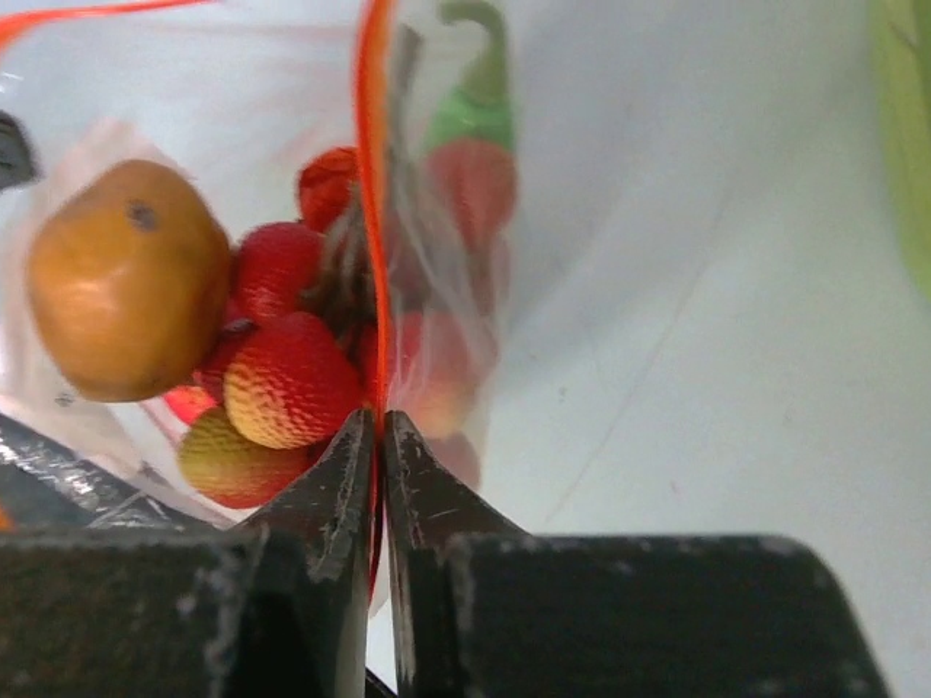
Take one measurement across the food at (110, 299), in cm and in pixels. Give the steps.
True span ≈ 6.0 cm
Edges: (44, 344), (219, 227)
Span in pixels = sqrt((219 - 44)^2 + (344 - 227)^2) = 211 px
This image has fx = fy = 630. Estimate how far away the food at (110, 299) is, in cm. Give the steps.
Depth = focal length * true span / span in pixels = 630 * 6.0 / 211 = 17.9 cm
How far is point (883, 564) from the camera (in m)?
0.274
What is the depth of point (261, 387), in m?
0.173
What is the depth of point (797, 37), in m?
0.331
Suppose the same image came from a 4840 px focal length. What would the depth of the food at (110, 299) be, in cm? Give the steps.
Depth = focal length * true span / span in pixels = 4840 * 6.0 / 211 = 137.6 cm
